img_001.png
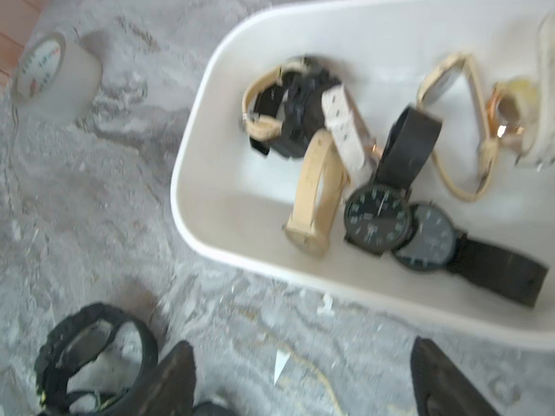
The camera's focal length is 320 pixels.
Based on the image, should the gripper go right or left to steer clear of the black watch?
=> left
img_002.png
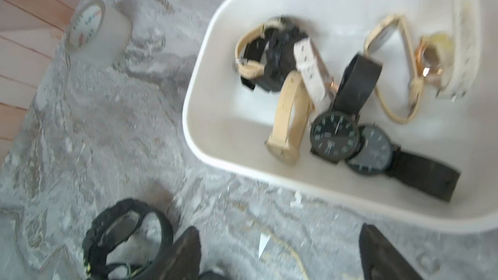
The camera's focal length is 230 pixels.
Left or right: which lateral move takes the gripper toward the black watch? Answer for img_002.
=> right
